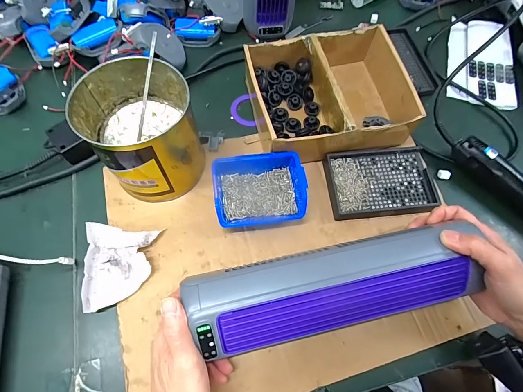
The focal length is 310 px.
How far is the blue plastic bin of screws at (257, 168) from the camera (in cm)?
38.8
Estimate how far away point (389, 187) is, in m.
0.40
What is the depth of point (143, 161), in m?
0.32
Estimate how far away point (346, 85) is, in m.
0.40
